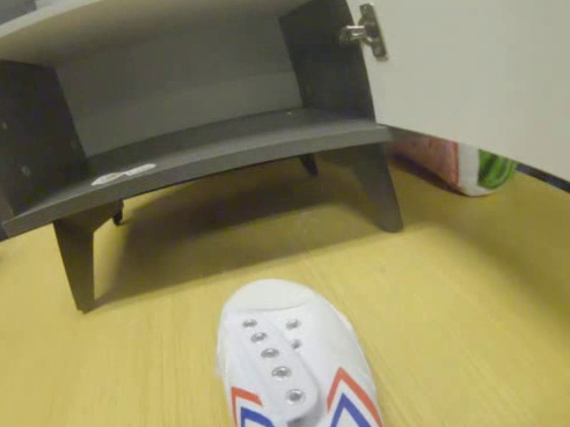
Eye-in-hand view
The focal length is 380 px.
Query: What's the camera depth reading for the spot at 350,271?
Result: Around 33.3 cm.
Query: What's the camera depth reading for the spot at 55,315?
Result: Around 33.6 cm.
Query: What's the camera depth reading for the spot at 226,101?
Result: Around 52.3 cm.
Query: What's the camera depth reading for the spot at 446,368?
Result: Around 21.0 cm.
